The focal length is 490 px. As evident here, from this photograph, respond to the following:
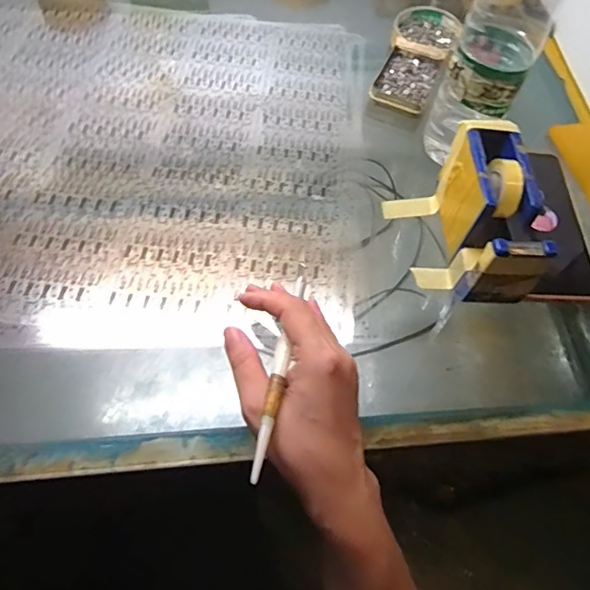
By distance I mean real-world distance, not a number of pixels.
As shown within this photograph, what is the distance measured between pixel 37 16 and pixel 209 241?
0.383m

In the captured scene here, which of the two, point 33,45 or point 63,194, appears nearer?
point 63,194

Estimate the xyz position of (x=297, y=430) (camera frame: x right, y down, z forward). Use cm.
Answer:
(0.2, 7.7, 28.5)

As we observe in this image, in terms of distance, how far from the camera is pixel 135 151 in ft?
1.528

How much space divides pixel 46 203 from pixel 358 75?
1.130ft

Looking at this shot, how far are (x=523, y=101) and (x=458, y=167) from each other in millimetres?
386

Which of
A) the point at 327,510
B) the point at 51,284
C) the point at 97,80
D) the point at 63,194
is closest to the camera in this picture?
the point at 327,510

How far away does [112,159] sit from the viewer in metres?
0.460

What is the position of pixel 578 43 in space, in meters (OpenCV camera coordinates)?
(0.331, -0.294, 0.549)

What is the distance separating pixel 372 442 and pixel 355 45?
45.1cm

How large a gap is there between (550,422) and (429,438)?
3.63 inches

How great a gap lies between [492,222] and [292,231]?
0.164 meters

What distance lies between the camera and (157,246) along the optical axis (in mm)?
414

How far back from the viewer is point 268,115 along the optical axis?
49.9 centimetres

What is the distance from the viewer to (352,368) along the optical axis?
0.998ft

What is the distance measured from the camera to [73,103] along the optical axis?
0.493 meters

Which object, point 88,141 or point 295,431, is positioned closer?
point 295,431

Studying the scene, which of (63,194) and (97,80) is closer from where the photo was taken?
(63,194)

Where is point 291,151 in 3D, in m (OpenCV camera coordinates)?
(-0.003, -0.141, 0.476)

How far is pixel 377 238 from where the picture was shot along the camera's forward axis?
0.636 m

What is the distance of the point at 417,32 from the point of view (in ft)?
1.892

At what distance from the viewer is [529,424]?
357 millimetres

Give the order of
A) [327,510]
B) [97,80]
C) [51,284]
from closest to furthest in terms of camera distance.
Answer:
[327,510] < [51,284] < [97,80]
